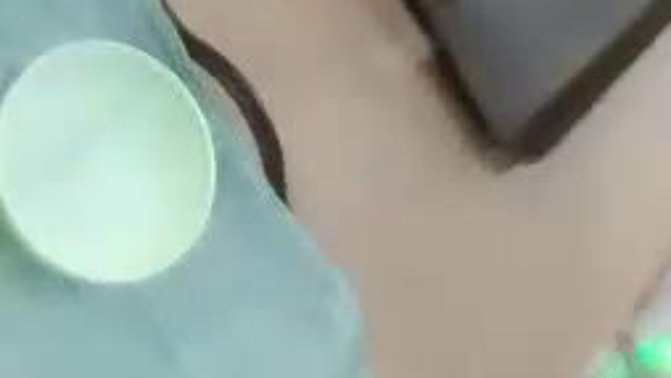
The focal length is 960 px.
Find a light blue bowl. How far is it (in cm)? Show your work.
Location: (101, 138)
Edge pixels: (103, 40), (103, 281)
Span in pixels = 281 - 40 = 241 px
Physical span ≈ 11.6 cm
Depth = focal length · physical span / span in pixels = 960 · 11.6 / 241 = 46.2 cm
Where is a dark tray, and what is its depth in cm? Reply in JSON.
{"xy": [540, 35], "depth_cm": 70.4}
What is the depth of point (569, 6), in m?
0.73
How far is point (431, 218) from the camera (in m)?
0.62
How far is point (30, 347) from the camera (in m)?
0.47
